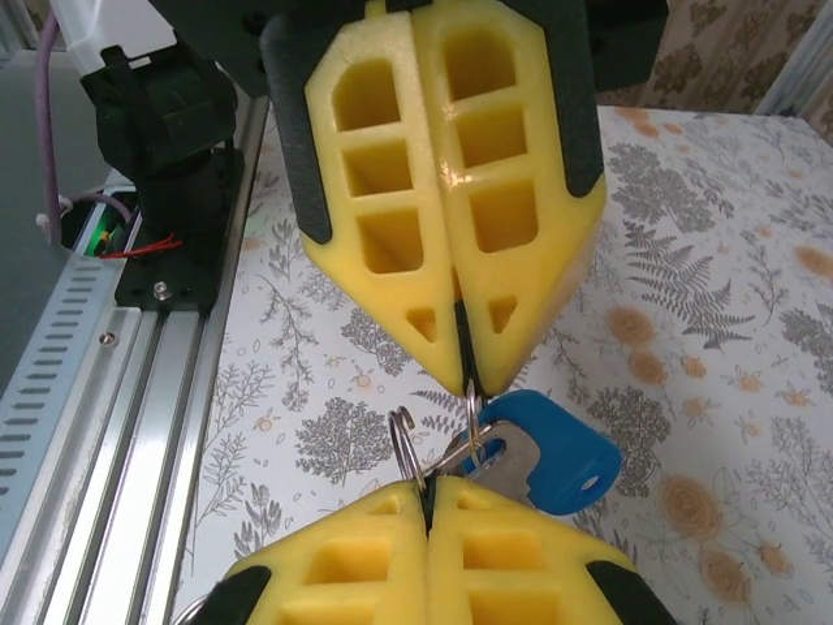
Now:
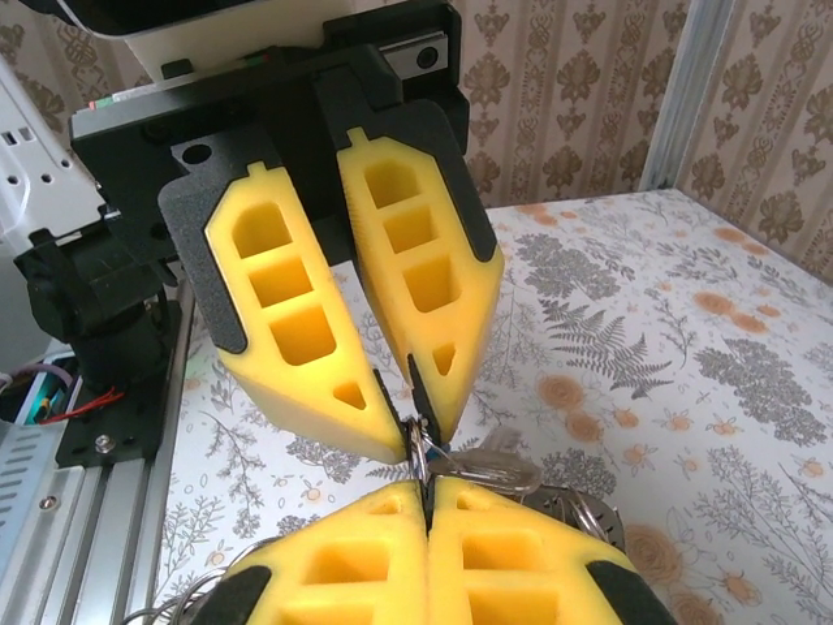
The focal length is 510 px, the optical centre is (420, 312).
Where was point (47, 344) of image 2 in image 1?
[107, 174]
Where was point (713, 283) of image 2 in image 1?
[820, 238]
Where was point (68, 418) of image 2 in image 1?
[127, 257]
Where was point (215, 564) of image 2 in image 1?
[262, 430]
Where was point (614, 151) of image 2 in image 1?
[744, 60]
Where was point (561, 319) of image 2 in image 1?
[644, 247]
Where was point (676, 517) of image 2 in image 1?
[724, 478]
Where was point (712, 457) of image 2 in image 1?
[775, 426]
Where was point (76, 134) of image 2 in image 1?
moved
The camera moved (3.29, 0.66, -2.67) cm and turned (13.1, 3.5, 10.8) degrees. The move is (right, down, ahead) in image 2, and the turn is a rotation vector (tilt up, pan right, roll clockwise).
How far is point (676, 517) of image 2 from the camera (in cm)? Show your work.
Same point in image 1: (724, 478)
Lens distortion: small
Corrected for the turn = (724, 478) rotated by (-13.1, -3.5, -10.8) degrees = (747, 546)
Disparity in x = 747 − 676 = 71 px
Pixels from centre = 747 − 420 = 327 px
Depth = (focal length × move right − pixels from centre × move ahead) ÷ disparity = (510 × 3.29 − 327 × (-2.67)) ÷ 71 = (1677.9 − (-873.09)) ÷ 71 = 2550.99 ÷ 71 = 35.9 cm
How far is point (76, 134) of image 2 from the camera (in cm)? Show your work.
Same point in image 1: it moved, so can't triangulate
Depth by eye ≈ 10.7 cm
